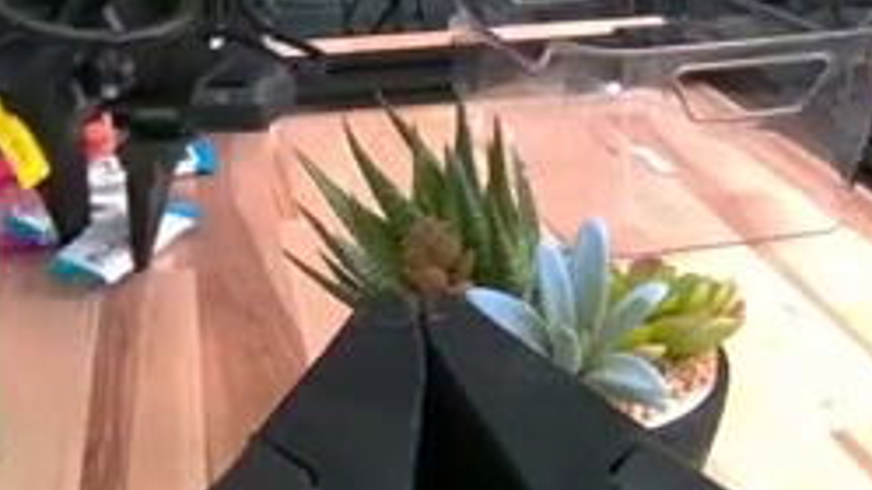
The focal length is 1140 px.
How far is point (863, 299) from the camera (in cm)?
50.1
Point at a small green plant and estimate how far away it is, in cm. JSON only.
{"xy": [443, 239], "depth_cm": 33.6}
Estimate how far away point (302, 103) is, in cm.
77.9
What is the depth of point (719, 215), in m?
0.554
